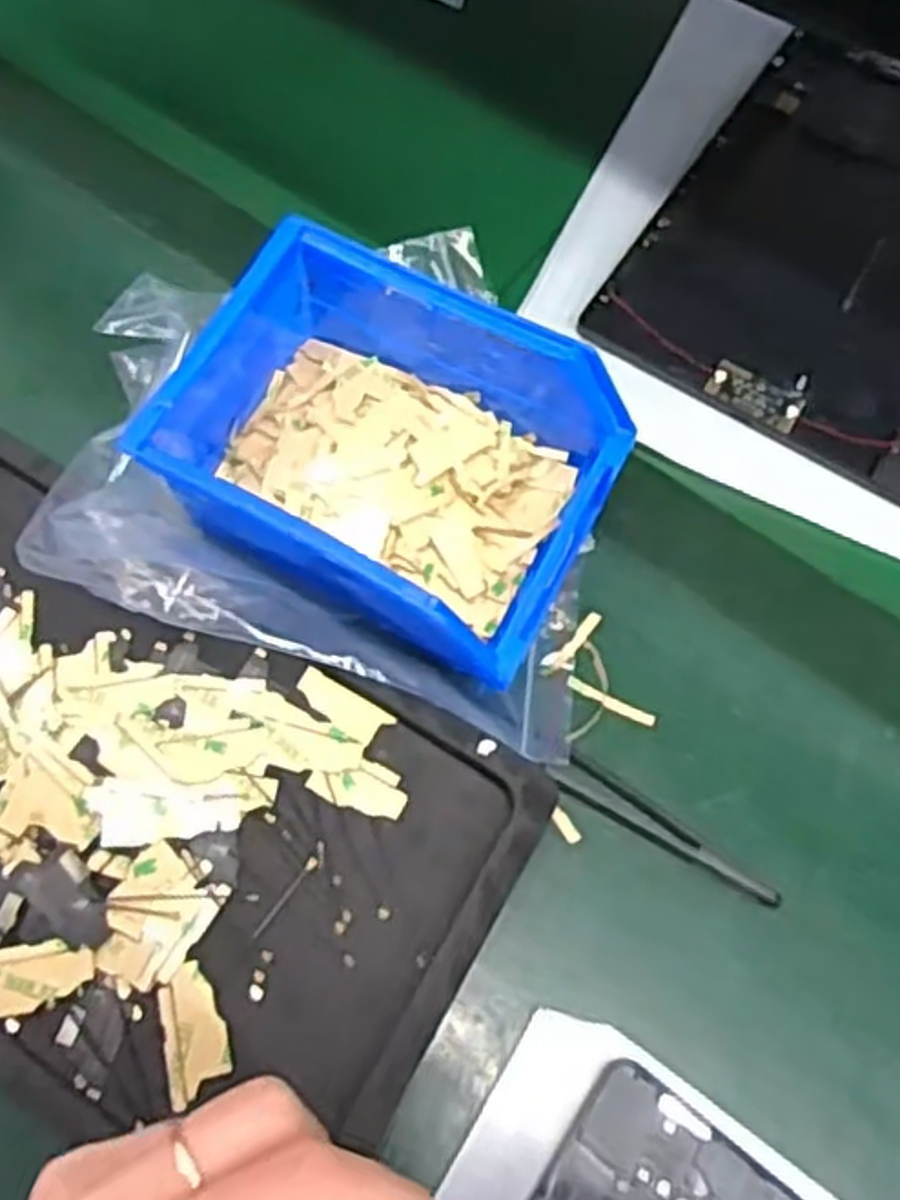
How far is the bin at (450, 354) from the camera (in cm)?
36.4
